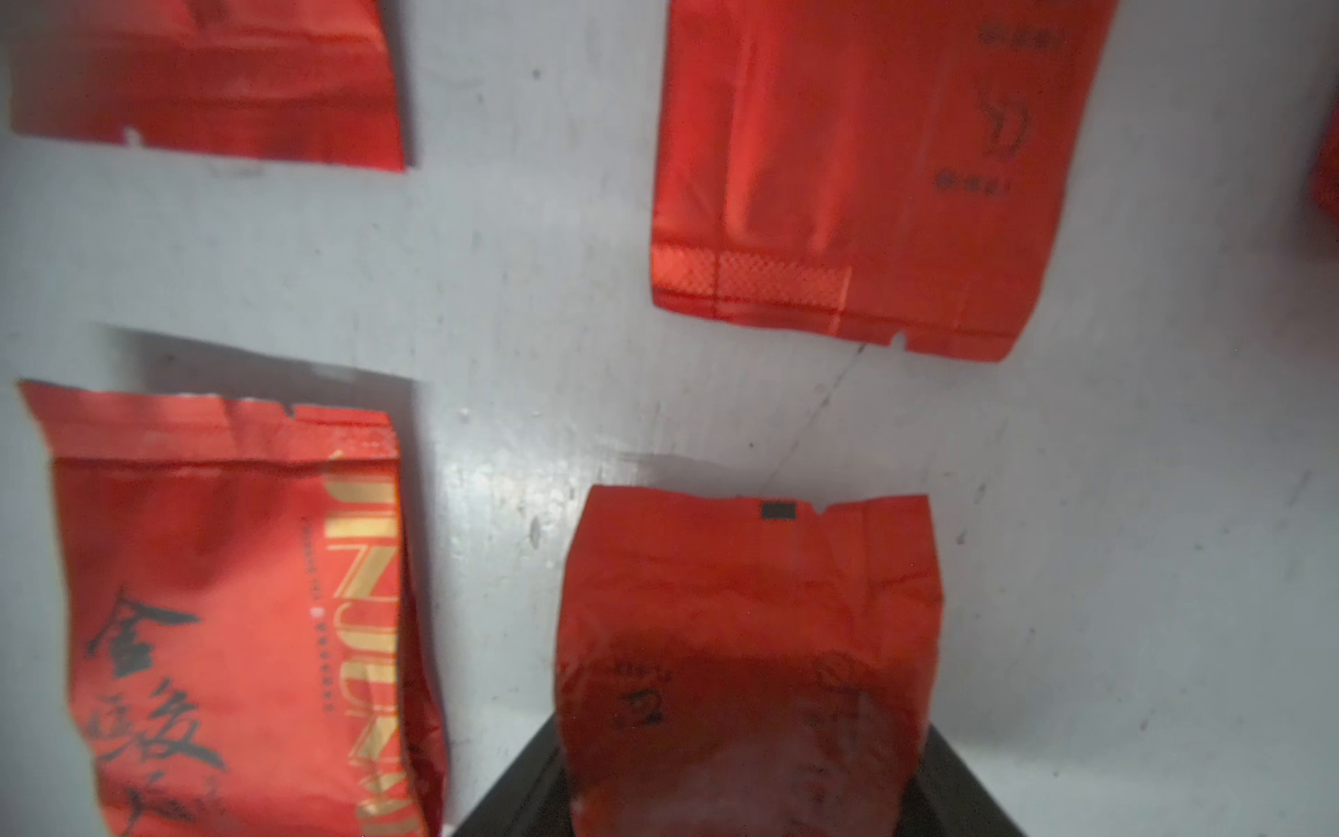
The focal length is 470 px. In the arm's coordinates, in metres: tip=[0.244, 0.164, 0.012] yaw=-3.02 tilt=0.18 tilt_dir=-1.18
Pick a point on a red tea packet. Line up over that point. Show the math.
Red tea packet: at (217, 616)
Going straight down, the gripper lands at: (714, 690)
Offset right in the picture: about -0.085 m
Offset up in the picture: about 0.025 m
Picture right, in the arm's axes = (cos(yaw), sin(yaw)) = (cos(-3.02), sin(-3.02)) = (-0.993, -0.121)
Picture up, in the arm's axes = (-sin(yaw), cos(yaw)) = (0.121, -0.993)
Move = offset right * picture right + offset up * picture up = -0.085 * (-0.993, -0.121) + 0.025 * (0.121, -0.993) = (0.087, -0.015) m
Goal = tip + move = (0.244, 0.164) + (0.087, -0.015) = (0.331, 0.149) m
Length of the move = sqrt(0.087^2 + (-0.015)^2) = 0.088 m
Lined up to begin with (within 0.02 m)? 0.088 >= 0.02, so no
